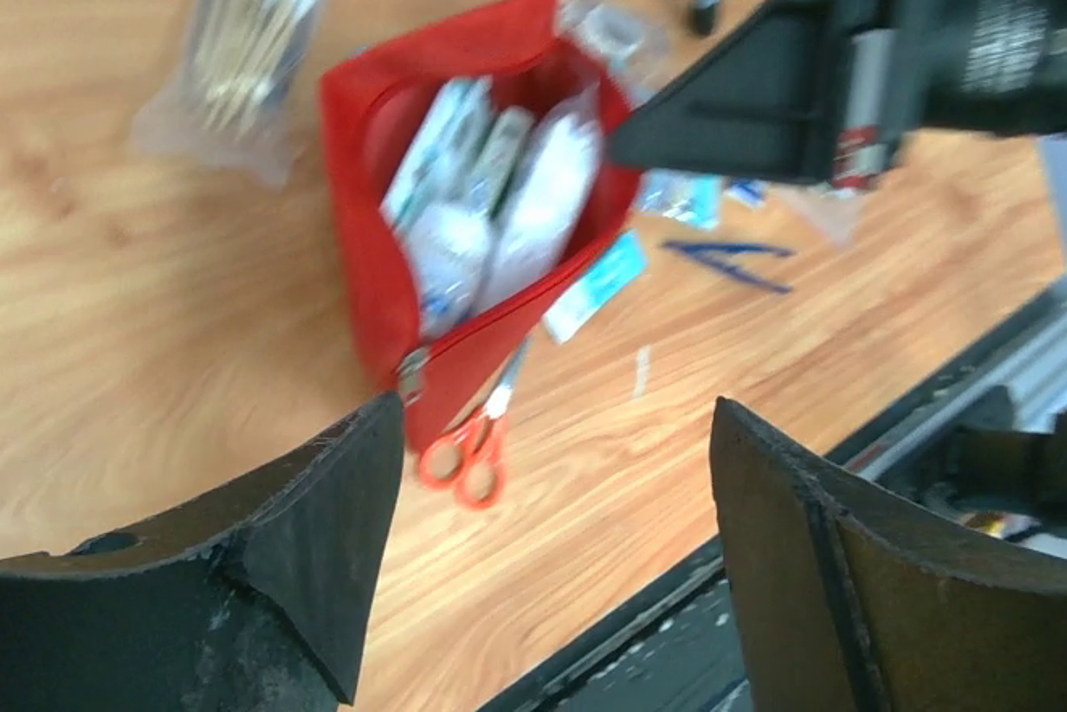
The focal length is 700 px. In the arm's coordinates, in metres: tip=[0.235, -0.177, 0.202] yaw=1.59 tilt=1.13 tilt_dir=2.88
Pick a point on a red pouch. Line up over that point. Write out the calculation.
Red pouch: at (499, 41)
Spot straight below the gripper: (338, 427)
Gap right in the picture ≈ 0.022 m
Gap up in the picture ≈ 0.137 m
Picture right, in the arm's axes = (cos(yaw), sin(yaw)) = (cos(1.59), sin(1.59)) = (-0.019, 1.000)
Picture up, in the arm's axes = (-sin(yaw), cos(yaw)) = (-1.000, -0.019)
Move = gap right × picture right + gap up × picture up = 0.022 × (-0.019, 1.000) + 0.137 × (-1.000, -0.019) = (-0.137, 0.019) m
Goal = tip + move = (0.235, -0.177) + (-0.137, 0.019) = (0.098, -0.158) m
Distance to move = √((-0.137)² + 0.019²) = 0.138 m
Lined up before moving (within 0.02 m)? 0.138 ≥ 0.02, so no
